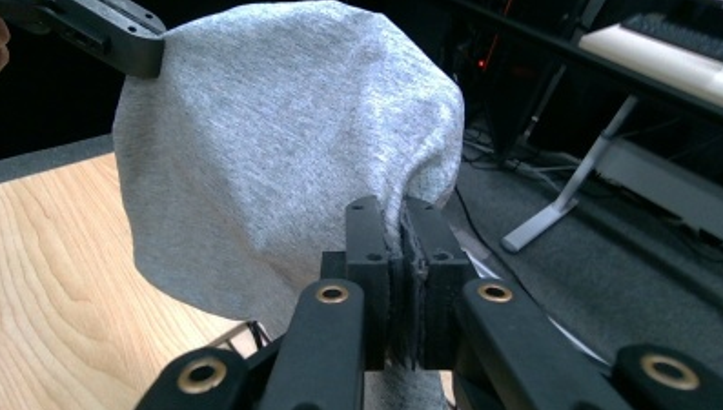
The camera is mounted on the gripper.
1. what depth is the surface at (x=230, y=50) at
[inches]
6.5
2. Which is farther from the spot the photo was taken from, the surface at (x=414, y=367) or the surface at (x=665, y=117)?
surface at (x=665, y=117)
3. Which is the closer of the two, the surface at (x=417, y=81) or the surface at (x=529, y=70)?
surface at (x=417, y=81)
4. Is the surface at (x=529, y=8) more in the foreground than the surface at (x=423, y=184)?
no
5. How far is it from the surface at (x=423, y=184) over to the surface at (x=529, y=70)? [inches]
64.2
